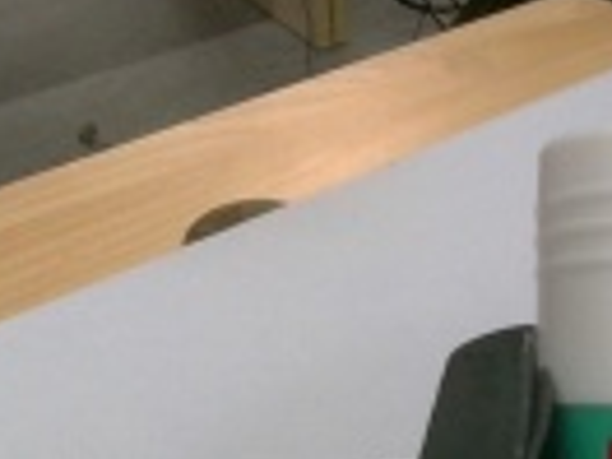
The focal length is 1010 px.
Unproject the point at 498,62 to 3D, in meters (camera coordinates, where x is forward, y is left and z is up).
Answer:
(0.487, -0.092, 0.080)

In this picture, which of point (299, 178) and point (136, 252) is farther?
point (299, 178)

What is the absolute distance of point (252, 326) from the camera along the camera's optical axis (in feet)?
1.08

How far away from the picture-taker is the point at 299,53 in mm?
1692

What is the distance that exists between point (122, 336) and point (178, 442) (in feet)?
0.16

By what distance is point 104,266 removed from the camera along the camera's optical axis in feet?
1.28

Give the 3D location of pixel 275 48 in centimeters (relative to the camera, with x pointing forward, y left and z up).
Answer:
(170.3, 3.7, 28.2)

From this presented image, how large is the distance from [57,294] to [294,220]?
0.281 feet

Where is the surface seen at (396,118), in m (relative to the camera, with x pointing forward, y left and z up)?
(0.455, -0.041, 0.048)

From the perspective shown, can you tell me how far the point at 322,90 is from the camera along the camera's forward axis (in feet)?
1.56

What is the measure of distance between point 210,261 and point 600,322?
0.28 meters

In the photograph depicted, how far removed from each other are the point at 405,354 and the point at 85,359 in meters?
0.10

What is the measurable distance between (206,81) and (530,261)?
4.374 ft

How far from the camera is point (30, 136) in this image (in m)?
1.55

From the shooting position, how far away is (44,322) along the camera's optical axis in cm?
33.8

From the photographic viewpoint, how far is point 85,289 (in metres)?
0.35

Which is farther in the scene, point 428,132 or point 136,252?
point 428,132

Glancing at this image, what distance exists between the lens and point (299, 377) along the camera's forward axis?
0.31m

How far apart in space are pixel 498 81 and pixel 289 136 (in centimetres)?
10.3

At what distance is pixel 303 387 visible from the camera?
30.7cm
